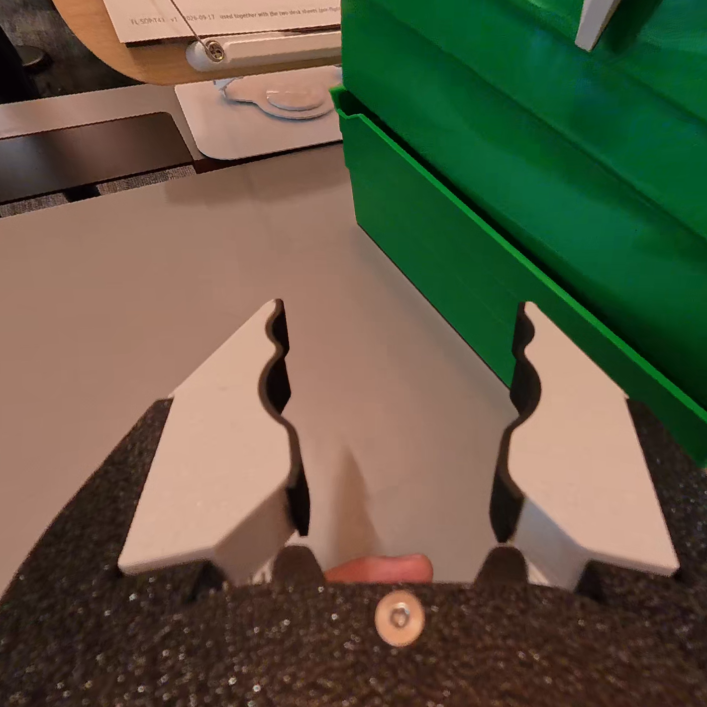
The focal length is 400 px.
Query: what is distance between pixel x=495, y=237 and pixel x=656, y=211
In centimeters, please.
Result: I get 7.0 centimeters.
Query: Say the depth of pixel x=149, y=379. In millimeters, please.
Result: Roughly 263 millimeters from the viewpoint.
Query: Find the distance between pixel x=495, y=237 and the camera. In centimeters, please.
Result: Estimated at 18.5 centimeters.
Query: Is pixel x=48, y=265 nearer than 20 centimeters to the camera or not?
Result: No.
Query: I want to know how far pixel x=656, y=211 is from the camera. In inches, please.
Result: It's roughly 4.9 inches from the lens.
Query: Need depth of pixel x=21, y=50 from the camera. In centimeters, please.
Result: Roughly 196.7 centimeters.
